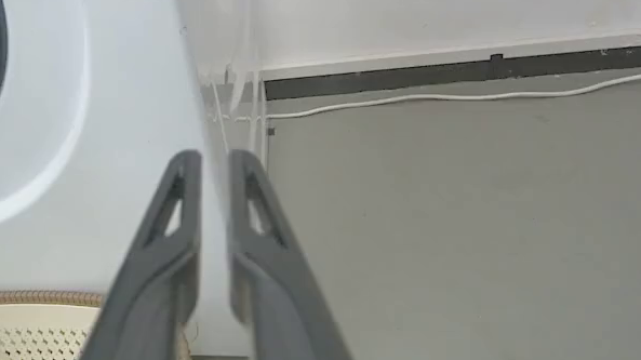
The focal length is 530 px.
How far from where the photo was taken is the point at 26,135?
398mm

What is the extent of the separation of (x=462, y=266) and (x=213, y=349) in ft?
1.07

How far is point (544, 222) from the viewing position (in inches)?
29.93

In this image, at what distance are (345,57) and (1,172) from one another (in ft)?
2.10

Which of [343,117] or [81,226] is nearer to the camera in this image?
[81,226]

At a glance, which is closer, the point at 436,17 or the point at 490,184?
the point at 490,184

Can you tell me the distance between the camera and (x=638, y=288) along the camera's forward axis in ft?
2.25

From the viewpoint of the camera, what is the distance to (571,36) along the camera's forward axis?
0.94 m

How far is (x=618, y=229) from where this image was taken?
0.75 m

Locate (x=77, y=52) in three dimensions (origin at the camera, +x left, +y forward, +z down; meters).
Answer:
(0.172, 0.347, -0.091)

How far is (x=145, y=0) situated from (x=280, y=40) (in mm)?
610

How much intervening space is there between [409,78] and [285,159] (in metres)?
0.27

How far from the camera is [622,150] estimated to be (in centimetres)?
85.2

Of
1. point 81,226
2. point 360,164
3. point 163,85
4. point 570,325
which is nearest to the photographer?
point 163,85

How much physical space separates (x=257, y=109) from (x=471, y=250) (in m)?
0.34

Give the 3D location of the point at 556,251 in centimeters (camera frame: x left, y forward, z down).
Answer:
(-28.0, 72.7, 8.4)

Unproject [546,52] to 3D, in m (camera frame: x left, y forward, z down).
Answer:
(-0.361, 0.943, -0.211)

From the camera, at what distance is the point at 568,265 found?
71.2 centimetres

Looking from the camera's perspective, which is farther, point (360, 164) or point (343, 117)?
point (343, 117)

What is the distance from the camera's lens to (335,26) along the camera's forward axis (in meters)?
0.90

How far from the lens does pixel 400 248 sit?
0.74 m

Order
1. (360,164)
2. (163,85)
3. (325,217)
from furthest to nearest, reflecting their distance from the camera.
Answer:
1. (360,164)
2. (325,217)
3. (163,85)

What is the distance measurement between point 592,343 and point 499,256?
13.3 centimetres
